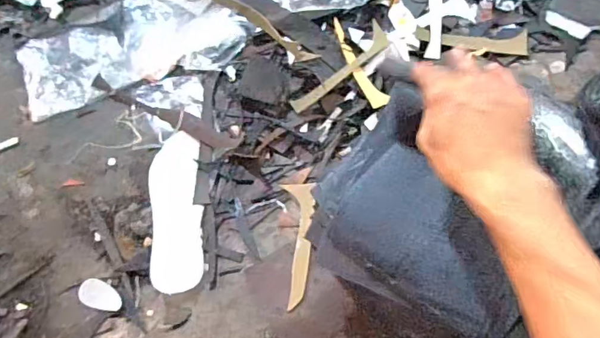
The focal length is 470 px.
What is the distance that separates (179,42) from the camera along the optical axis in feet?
2.368

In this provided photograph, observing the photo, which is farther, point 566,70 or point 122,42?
point 122,42

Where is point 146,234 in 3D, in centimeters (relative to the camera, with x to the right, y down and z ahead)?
(-20.1, 8.3, 64.9)

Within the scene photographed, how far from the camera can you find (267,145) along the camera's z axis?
684mm

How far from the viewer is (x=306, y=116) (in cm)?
67.8

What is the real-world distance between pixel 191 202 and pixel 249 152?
105 millimetres

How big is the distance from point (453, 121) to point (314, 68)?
0.371 meters

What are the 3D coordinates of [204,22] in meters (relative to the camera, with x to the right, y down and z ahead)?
(-0.146, -0.229, 0.718)

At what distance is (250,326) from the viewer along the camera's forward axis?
576mm

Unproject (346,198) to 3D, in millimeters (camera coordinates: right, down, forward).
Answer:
(48, 28, 470)

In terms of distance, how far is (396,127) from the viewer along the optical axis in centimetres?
48.6

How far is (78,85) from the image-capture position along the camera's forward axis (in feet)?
2.402

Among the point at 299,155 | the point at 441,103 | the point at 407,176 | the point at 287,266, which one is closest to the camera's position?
the point at 441,103

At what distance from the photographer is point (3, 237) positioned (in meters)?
0.679

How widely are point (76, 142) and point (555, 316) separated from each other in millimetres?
653

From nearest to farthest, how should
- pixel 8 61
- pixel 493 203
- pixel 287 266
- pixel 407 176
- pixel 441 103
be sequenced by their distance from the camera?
pixel 493 203 < pixel 441 103 < pixel 407 176 < pixel 287 266 < pixel 8 61

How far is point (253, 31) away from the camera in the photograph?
70.7 centimetres

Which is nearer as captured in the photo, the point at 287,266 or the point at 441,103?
the point at 441,103

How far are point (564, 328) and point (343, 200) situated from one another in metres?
0.229

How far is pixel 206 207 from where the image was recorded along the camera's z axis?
667mm

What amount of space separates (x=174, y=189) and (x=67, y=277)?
17.8 centimetres

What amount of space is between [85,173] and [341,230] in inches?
16.50

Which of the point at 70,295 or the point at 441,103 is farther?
the point at 70,295
